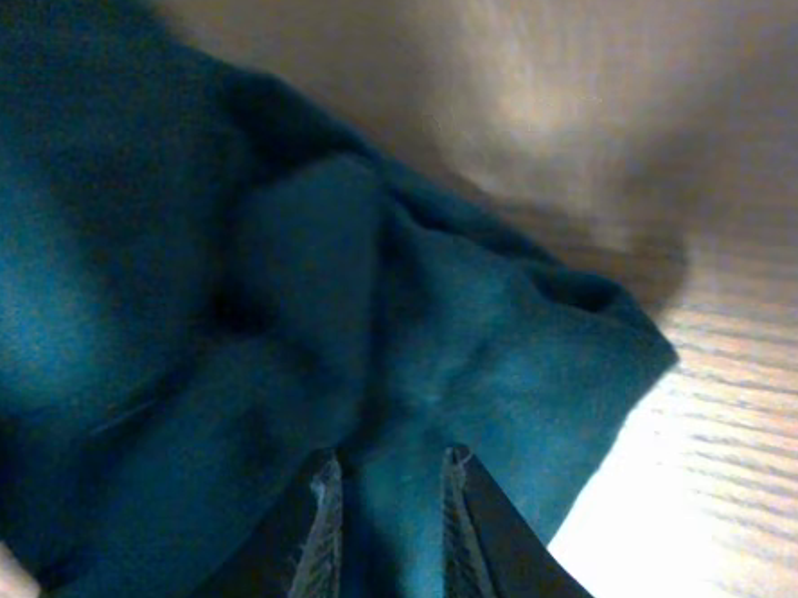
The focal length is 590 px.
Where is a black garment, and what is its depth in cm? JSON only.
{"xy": [186, 299], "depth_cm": 14.5}
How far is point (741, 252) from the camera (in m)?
0.14
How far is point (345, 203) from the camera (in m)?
0.15
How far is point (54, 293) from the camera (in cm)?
11.9
